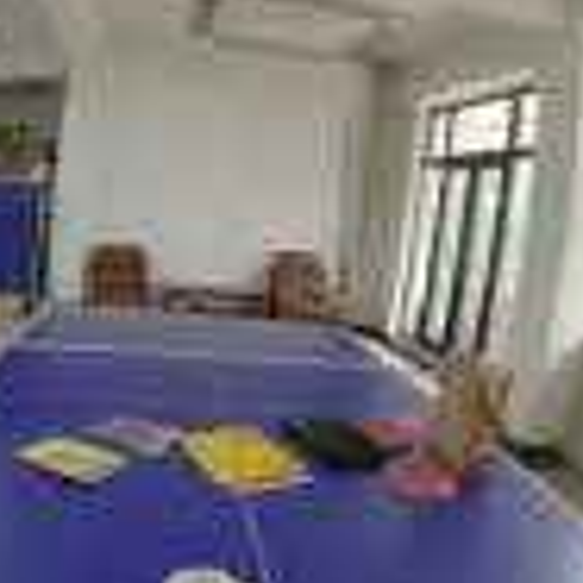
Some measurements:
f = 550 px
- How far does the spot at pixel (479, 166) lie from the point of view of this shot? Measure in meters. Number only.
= 5.344
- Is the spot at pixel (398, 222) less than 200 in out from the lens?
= no
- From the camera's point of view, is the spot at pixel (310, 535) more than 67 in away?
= no
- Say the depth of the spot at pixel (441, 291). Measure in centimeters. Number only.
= 597.0
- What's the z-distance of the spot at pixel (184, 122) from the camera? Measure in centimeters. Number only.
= 639.6
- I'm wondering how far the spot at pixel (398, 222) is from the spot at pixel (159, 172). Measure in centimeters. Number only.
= 292.3
